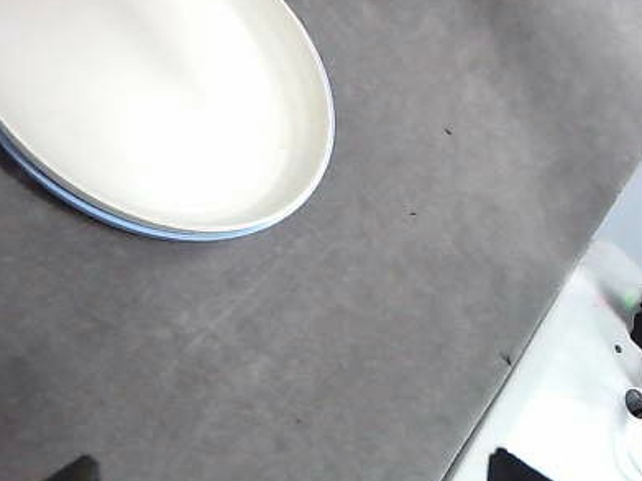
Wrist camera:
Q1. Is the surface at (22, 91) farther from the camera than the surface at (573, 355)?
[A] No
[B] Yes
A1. [A]

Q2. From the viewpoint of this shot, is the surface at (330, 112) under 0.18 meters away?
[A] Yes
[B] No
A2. [B]

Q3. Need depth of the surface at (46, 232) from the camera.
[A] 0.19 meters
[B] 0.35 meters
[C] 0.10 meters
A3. [B]

